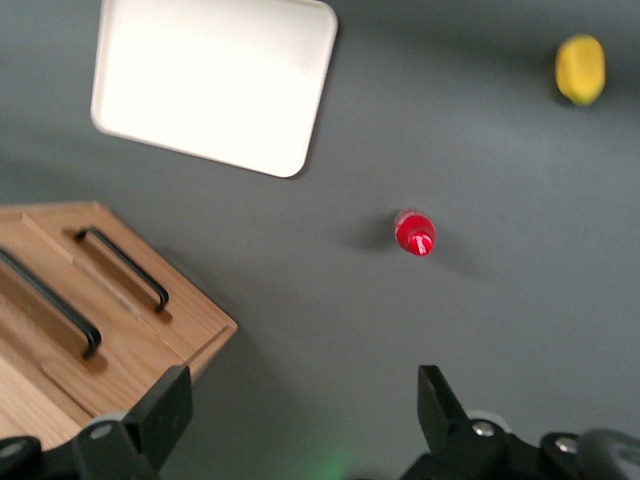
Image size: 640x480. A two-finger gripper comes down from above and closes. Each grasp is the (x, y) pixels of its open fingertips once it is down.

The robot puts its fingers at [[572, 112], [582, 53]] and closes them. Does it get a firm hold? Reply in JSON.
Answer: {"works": false, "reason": "finger_hits_object"}

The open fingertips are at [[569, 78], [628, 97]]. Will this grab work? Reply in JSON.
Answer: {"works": false, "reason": "finger_hits_object"}

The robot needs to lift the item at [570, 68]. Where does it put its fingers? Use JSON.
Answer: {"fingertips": [[549, 97], [606, 68]]}

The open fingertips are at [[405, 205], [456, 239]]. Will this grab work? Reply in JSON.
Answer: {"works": false, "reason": "slips"}

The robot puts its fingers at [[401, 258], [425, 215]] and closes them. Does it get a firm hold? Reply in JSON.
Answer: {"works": true}

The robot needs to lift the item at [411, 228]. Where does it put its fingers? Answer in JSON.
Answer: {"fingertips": [[398, 246], [436, 227]]}

